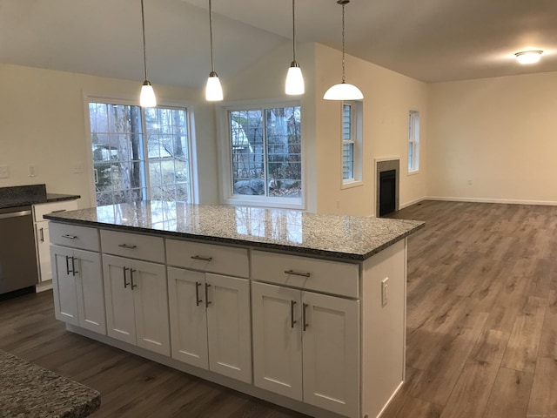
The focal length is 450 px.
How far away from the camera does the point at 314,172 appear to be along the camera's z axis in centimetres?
599

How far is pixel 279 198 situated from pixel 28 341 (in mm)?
4073

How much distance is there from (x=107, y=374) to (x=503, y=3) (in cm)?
479

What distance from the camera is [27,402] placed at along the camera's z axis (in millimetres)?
861

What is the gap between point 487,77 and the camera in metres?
9.38

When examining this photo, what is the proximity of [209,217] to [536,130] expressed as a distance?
8.49 m

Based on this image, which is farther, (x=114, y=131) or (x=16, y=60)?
(x=114, y=131)

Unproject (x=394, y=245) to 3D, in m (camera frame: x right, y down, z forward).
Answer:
(0.60, 0.19, 2.33)

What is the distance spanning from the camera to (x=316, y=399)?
218cm

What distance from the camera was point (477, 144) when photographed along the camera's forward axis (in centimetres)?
972

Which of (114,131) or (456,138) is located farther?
(456,138)

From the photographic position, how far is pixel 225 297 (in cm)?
243

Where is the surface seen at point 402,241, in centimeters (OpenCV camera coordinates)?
(67, 18, 243)

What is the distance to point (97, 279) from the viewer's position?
3027 millimetres

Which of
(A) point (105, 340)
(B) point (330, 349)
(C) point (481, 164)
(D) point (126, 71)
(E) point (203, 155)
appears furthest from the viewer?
(C) point (481, 164)

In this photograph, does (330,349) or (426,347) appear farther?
(426,347)

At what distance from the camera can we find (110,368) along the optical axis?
281cm

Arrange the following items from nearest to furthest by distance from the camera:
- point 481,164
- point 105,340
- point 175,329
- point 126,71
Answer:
point 175,329
point 105,340
point 126,71
point 481,164

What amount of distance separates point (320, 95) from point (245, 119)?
142 cm

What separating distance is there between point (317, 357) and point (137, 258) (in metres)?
1.30

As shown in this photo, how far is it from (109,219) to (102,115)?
9.17ft

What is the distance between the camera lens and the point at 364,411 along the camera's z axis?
2096 millimetres

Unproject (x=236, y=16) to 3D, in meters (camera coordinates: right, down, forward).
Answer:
(-0.43, -1.96, 4.61)
